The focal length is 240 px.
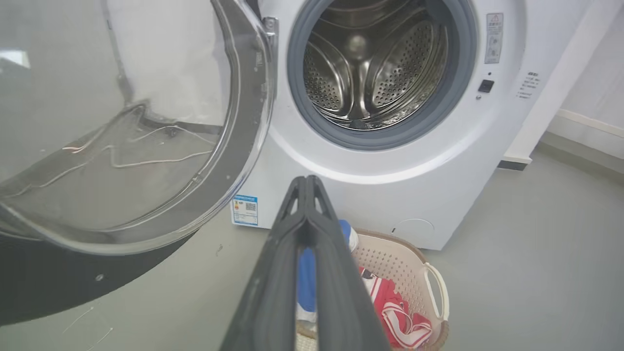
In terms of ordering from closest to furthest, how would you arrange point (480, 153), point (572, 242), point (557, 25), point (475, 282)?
1. point (557, 25)
2. point (480, 153)
3. point (475, 282)
4. point (572, 242)

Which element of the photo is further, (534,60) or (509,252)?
(509,252)

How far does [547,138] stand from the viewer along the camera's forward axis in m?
1.432

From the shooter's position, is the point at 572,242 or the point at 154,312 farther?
the point at 572,242

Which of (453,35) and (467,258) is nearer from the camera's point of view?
(453,35)

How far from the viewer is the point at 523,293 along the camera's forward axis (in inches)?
24.79

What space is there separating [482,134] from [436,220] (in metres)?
0.253

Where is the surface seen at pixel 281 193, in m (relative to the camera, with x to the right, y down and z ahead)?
(-0.074, 0.060, 0.615)

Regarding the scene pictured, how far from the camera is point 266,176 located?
1.931 ft

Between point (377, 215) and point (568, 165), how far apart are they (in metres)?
1.509

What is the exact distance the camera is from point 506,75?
428 millimetres

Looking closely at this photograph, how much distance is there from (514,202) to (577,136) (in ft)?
3.263

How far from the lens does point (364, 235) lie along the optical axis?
0.562m

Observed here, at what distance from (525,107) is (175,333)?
0.829 metres

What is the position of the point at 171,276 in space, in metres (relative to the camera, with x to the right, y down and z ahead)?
(-0.343, 0.264, 0.586)

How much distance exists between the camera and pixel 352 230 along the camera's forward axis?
1.767 feet

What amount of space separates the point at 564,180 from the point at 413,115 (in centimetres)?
126.5

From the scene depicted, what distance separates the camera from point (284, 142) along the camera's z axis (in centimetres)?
54.6

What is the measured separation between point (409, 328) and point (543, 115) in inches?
48.59

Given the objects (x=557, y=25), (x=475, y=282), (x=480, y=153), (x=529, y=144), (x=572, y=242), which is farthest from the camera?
(x=529, y=144)

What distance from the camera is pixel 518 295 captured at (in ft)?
2.044

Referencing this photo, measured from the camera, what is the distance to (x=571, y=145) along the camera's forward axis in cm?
138.4

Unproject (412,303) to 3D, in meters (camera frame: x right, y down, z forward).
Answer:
(0.222, 0.291, 0.512)
